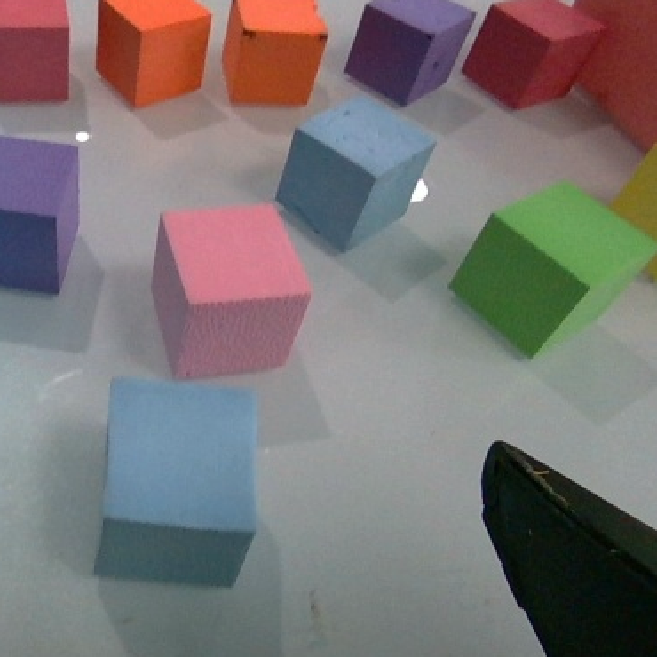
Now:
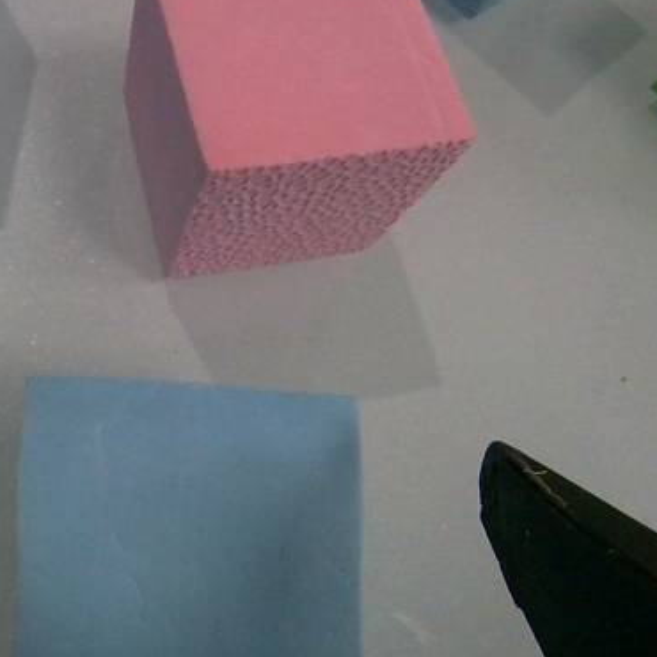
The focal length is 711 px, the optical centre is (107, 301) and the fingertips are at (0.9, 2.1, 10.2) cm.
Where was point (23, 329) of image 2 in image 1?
[97, 403]
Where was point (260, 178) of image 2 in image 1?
[213, 309]
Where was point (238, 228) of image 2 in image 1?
[208, 341]
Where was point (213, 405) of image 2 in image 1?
[193, 393]
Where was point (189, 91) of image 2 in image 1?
[181, 273]
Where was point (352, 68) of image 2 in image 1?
[255, 264]
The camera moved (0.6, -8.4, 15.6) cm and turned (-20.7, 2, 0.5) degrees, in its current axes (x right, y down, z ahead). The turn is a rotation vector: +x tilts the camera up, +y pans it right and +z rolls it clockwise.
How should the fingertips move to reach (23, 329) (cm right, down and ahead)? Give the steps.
Match in image 1: (97, 403)
Lens distortion: small
Without the rotation = (97, 403) rotated by (20.7, -2, -0.5) degrees = (71, 143)
Shift in y = 143 - 329 = -186 px
Pixels from centre = 143 - 301 = -158 px
Depth = (focal length * move down - pixels from centre * move ahead) / shift = (711 * (-8.4) - (-158) * 15.6) / (-186) = (-5972.4 - (-2464.8)) / (-186) = -3507.6 / (-186) = 18.9 cm
Right of the camera = (x - centre x) * depth / focal length = (23 - 107) * 18.9 / 711 = -2.2 cm
Down from the camera = (y - centre y) * depth / focal length = (329 - 301) * 18.9 / 711 = 0.7 cm
From the fingertips = (right, down, depth) - fingertips = (-2.2, 0.7, 18.9) - (0.9, 2.1, 10.2) = (-3.1, -1.4, 8.7) cm
Would the fingertips close on that exact spot? no
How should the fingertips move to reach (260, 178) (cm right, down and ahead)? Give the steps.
Match in image 1: (213, 309)
Lens distortion: small
Without the rotation = (213, 309) rotated by (20.7, -2, -0.5) degrees = (192, 41)
Shift in y = 41 - 178 = -137 px
Pixels from centre = 41 - 301 = -260 px
Depth = (focal length * move down - pixels from centre * move ahead) / shift = (711 * (-8.4) - (-260) * 15.6) / (-137) = (-5972.4 - (-4056)) / (-137) = -1916.4 / (-137) = 14.0 cm
Right of the camera = (x - centre x) * depth / focal length = (260 - 107) * 14.0 / 711 = 3.0 cm
Down from the camera = (y - centre y) * depth / focal length = (178 - 301) * 14.0 / 711 = -2.4 cm
From the fingertips = (right, down, depth) - fingertips = (3.0, -2.4, 14.0) - (0.9, 2.1, 10.2) = (2.1, -4.5, 3.8) cm
Would the fingertips close on that exact spot? no
